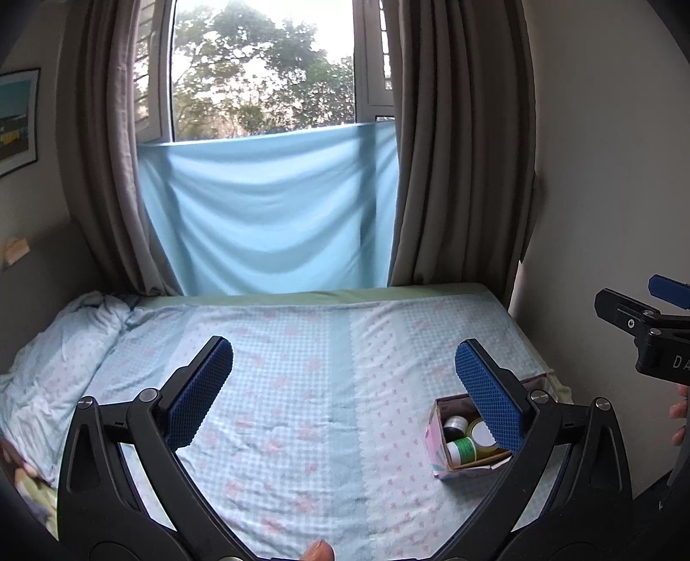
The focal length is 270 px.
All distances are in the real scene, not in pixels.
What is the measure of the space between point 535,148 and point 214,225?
1346 millimetres

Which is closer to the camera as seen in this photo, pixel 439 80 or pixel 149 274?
pixel 439 80

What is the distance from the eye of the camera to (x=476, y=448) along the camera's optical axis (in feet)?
1.303

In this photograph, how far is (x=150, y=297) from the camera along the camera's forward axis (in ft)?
3.180

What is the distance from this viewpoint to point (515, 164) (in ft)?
2.468

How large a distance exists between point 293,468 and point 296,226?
0.891m

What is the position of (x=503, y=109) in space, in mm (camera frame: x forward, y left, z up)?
(684, -552, 547)

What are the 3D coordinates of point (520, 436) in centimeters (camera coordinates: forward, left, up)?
(5.7, -5.6, -5.4)

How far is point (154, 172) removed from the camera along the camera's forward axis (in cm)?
95.3

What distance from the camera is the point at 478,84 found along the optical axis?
64.8 cm

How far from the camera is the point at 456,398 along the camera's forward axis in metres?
0.483

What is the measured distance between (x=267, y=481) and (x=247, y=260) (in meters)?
0.916

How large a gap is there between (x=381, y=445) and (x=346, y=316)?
462 millimetres

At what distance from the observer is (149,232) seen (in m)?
0.989

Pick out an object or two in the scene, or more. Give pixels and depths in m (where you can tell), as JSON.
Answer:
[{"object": "small cardboard box", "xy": [440, 449], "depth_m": 0.398}, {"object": "rumpled quilt", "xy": [56, 345]}, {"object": "green-labelled jar", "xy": [462, 449], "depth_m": 0.386}, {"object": "bed", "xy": [302, 389], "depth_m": 0.631}]

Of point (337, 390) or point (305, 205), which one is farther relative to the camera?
point (305, 205)

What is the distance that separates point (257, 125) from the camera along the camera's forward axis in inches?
38.97

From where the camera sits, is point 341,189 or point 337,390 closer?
point 337,390
